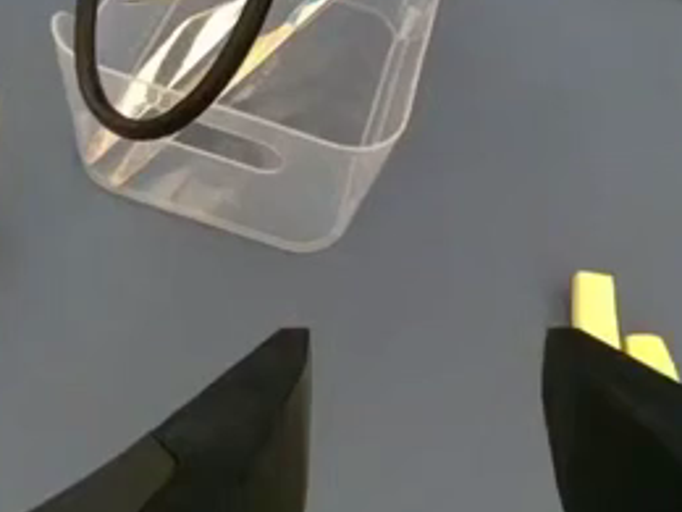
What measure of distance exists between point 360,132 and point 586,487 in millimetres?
339

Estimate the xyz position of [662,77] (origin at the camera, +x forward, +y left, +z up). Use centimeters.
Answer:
(50.0, -19.2, 10.7)

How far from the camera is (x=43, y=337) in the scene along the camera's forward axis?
0.325 meters

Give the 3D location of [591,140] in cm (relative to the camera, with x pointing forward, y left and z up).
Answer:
(45.7, -13.6, 6.3)

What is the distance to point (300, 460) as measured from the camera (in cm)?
9.3

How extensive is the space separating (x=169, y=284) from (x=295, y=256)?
0.056 m

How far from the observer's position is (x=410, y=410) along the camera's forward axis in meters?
0.343

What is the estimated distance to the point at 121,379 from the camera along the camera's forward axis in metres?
0.323

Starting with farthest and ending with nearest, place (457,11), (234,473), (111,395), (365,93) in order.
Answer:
(457,11) > (365,93) > (111,395) > (234,473)

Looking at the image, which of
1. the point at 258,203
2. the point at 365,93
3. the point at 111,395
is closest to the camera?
the point at 111,395

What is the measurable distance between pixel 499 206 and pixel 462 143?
0.136 ft

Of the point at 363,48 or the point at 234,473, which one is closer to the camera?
the point at 234,473

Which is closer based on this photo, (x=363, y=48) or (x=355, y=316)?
(x=355, y=316)

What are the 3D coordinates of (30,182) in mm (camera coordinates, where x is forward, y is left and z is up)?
(363, 133, 32)

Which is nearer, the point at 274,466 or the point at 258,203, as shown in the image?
the point at 274,466

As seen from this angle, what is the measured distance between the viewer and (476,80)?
0.462 m

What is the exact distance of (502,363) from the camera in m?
0.364

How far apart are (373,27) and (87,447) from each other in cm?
27.4

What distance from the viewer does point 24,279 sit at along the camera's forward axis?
13.27 inches

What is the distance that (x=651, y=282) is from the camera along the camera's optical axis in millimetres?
409

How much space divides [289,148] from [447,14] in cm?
22.1

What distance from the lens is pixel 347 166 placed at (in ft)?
1.033

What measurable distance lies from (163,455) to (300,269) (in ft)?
0.976
